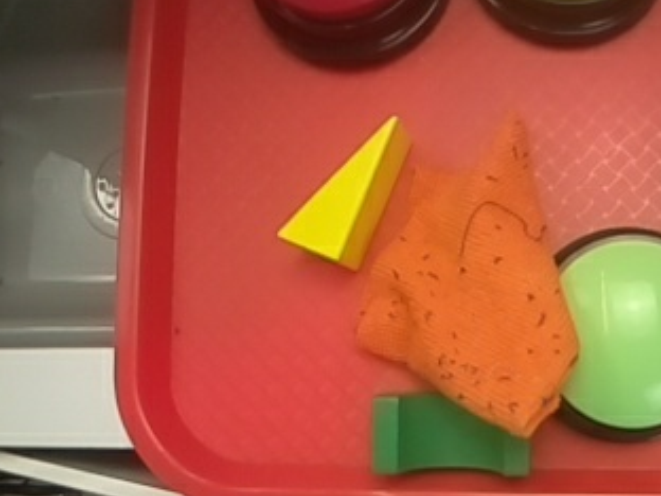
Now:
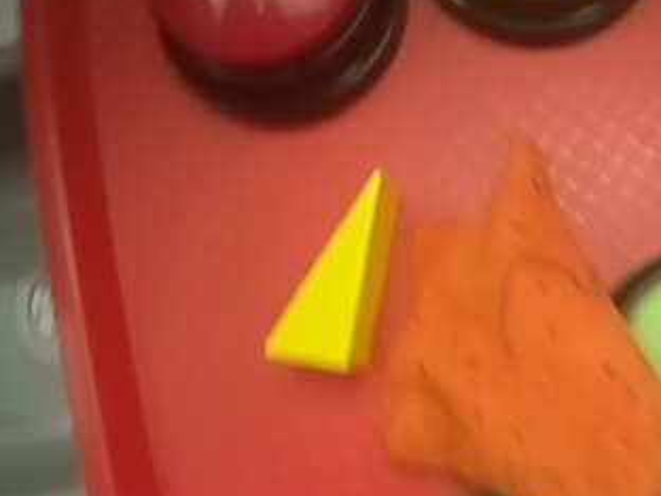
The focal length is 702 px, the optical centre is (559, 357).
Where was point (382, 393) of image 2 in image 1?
[363, 293]
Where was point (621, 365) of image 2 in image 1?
[544, 298]
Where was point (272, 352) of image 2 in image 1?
[281, 240]
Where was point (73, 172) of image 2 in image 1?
[160, 70]
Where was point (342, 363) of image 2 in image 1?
[335, 257]
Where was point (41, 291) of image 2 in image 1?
[112, 161]
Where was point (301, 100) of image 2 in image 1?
[350, 50]
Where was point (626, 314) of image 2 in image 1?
[561, 264]
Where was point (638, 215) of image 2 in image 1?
[597, 195]
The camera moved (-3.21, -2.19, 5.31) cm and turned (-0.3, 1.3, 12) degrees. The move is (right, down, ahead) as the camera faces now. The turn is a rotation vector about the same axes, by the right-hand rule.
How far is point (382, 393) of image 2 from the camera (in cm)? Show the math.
In image 1: (363, 293)
Lens distortion: small
Without the rotation = (363, 293) rotated by (0.3, -1.3, -12) degrees = (336, 333)
Disparity in y = 333 - 393 = -60 px
Pixels from centre = 333 - 357 = -24 px
Depth = (focal length * move down - pixels from centre * move ahead) / disparity = (702 * (-2.19) - (-24) * 5.31) / (-60) = (-1537.38 - (-127.44)) / (-60) = -1409.94 / (-60) = 23.5 cm
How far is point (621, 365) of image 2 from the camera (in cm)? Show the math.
In image 1: (544, 298)
Lens distortion: small
Without the rotation = (544, 298) rotated by (0.3, -1.3, -12) degrees = (516, 300)
Disparity in x = 516 - 621 = -105 px
Pixels from centre = 516 - 559 = -43 px
Depth = (focal length * move right - pixels from centre * move ahead) / disparity = (702 * (-3.21) - (-43) * 5.31) / (-105) = (-2253.42 - (-228.33)) / (-105) = -2025.09 / (-105) = 19.3 cm
